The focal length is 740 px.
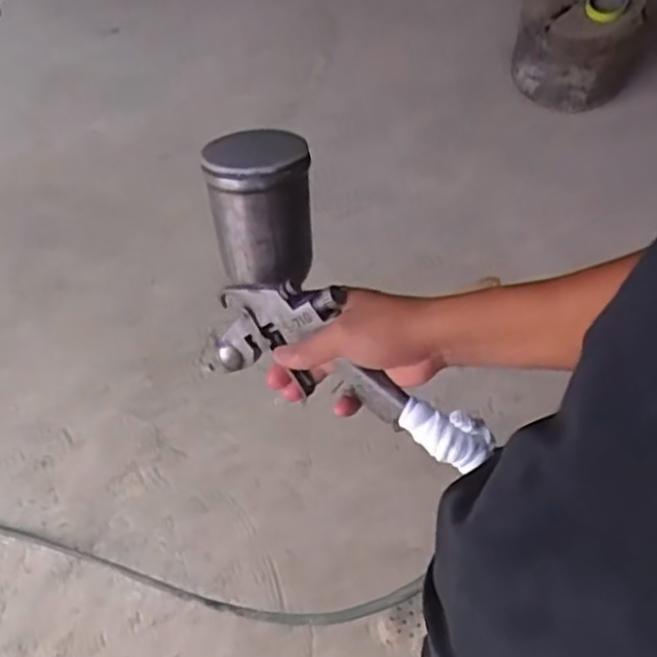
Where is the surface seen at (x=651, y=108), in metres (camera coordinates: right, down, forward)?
(0.767, -0.514, 1.826)

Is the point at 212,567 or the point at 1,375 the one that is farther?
the point at 1,375

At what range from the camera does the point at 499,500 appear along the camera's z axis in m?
0.381

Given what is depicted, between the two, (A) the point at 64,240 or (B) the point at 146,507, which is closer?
(B) the point at 146,507

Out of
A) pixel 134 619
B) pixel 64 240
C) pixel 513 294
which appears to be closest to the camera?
pixel 513 294

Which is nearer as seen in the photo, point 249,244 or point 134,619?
point 249,244

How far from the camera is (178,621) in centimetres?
128.9

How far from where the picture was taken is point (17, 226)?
67.35 inches

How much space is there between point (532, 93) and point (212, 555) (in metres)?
1.335

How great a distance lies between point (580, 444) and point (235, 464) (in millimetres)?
1210

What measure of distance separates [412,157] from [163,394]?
0.784 metres

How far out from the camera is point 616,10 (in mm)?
1656

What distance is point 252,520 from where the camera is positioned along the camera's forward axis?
4.521 ft

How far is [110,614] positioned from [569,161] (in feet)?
4.565

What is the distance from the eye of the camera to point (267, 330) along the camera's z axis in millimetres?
568

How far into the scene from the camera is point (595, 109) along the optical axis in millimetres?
1802

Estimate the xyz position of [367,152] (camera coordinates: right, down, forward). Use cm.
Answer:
(8.8, -39.5, 175.2)

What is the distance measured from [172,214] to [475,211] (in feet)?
2.185

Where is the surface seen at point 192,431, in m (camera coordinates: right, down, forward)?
(-0.273, 0.209, 1.473)

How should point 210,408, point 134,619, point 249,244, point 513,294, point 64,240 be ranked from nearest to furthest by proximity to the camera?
point 513,294, point 249,244, point 134,619, point 210,408, point 64,240

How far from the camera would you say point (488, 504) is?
39.2 centimetres

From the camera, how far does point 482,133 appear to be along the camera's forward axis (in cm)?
181.4

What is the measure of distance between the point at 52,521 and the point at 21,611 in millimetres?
169
